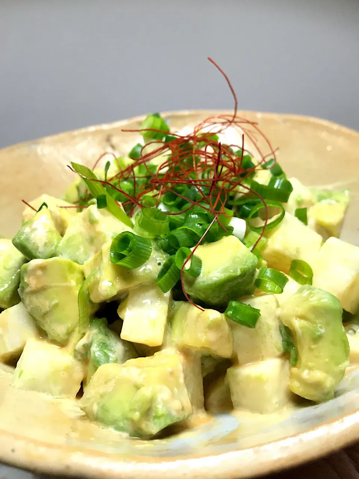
[INFO] the chopped green onion at <101, 191> len: 2.4 centimetres
[INFO] spatial distance the avocado cube at <316, 342> to the chopped green onion at <101, 191>: 7.2 centimetres
[INFO] true width of the diced white vegetable at <48, 370>: 1.5 centimetres
[INFO] longest side of the avocado cube at <316, 342>: 2.6 centimetres
[INFO] the chopped green onion at <101, 191> or the diced white vegetable at <48, 370> farther away: the chopped green onion
